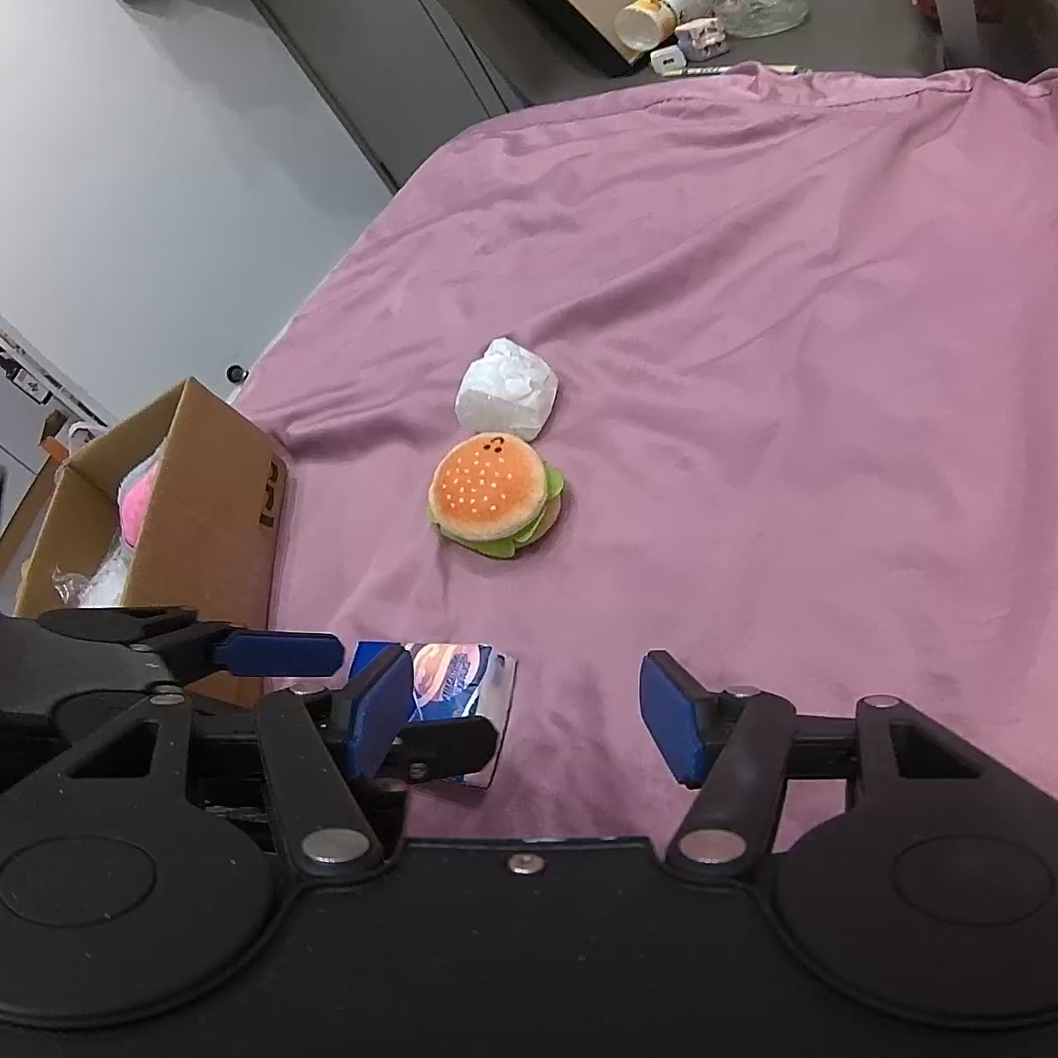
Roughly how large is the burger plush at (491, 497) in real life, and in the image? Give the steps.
True size ≈ 5.1 cm
Endpoints: (453, 541), (534, 451)
Size in the image = sqrt((534 - 453)^2 + (541 - 451)^2) = 121 px
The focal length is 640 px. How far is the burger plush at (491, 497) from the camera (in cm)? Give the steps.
Distance = focal length * true size / size in the image = 640 * 5.1 / 121 = 27.0 cm
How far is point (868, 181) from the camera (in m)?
0.283
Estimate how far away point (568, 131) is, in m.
0.475
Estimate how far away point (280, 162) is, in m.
1.339
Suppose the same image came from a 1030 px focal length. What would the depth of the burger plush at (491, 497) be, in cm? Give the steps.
Distance = focal length * true size / size in the image = 1030 * 5.1 / 121 = 43.4 cm
